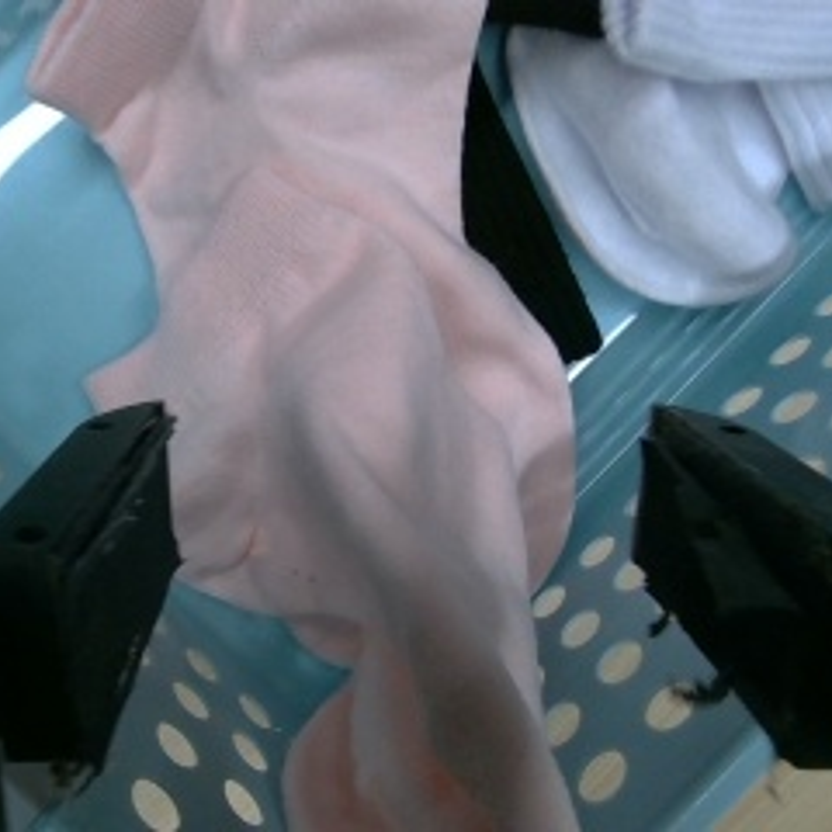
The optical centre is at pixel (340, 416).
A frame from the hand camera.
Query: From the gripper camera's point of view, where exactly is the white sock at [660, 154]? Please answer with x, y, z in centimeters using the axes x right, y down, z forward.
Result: (6.7, -5.5, 15.6)
